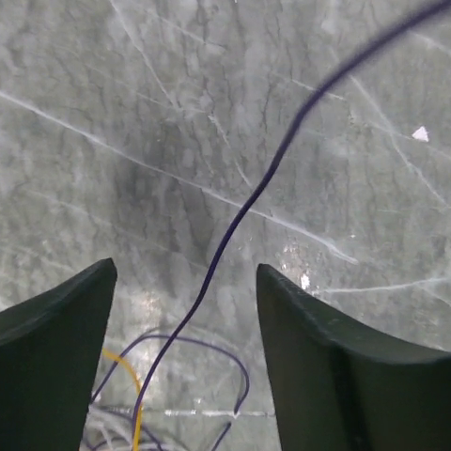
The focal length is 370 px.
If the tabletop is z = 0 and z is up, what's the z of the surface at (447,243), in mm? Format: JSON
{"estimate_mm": 0}
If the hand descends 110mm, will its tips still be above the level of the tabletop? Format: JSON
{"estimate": false}
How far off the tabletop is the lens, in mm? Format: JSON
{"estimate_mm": 210}
